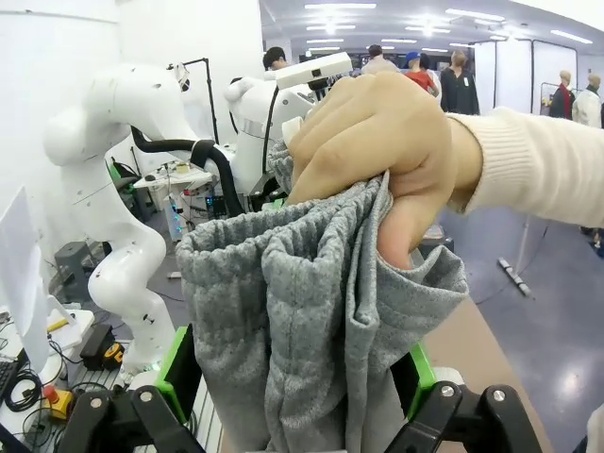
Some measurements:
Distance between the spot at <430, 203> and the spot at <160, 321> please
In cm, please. 74.0 centimeters.
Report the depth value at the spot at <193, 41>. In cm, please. 334.9 centimeters.
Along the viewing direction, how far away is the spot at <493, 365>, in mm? 609 millimeters.
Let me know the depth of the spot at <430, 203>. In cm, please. 16.7 centimeters.
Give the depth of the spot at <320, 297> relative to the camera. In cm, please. 9.7 centimeters.
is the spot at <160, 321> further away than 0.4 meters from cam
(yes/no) Yes.
